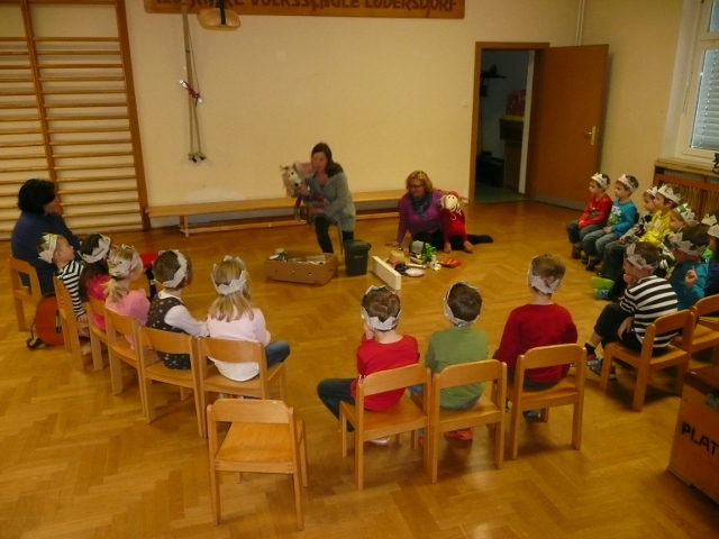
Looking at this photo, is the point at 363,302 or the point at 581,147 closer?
the point at 363,302

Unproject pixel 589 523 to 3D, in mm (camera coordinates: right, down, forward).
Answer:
(929, 1029, 2357)

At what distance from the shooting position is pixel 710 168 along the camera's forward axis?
19.9ft

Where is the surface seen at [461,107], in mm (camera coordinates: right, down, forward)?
(1364, -2177, 7816)

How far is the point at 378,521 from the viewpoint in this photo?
2387 millimetres

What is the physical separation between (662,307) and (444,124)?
17.0ft

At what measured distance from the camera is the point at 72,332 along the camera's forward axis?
3.54 m

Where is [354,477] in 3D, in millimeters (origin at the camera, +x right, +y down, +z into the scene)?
(-23, 949, 2654)

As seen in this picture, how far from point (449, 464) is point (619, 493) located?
736mm

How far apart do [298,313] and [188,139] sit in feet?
11.1

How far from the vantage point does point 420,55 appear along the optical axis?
7434 millimetres

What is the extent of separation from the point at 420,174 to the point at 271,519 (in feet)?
13.2

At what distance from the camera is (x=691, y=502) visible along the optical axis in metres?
2.48

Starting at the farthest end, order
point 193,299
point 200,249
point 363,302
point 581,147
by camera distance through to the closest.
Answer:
point 581,147
point 200,249
point 193,299
point 363,302

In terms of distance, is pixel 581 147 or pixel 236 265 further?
pixel 581 147

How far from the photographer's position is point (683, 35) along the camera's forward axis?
6.43m

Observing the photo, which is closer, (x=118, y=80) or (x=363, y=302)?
(x=363, y=302)

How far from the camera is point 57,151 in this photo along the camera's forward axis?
21.3ft

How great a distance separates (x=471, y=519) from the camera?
239 centimetres

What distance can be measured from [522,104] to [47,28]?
6.53m

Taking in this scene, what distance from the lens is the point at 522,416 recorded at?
3.11m

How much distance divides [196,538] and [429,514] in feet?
3.10

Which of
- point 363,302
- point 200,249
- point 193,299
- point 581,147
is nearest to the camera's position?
point 363,302
